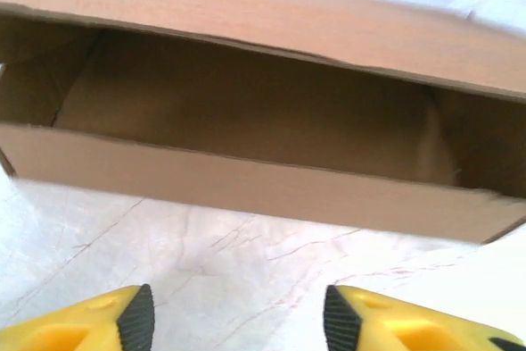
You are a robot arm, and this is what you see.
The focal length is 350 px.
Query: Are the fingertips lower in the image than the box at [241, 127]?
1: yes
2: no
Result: 1
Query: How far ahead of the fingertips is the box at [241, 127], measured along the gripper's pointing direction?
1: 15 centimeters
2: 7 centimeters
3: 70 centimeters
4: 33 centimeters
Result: 1
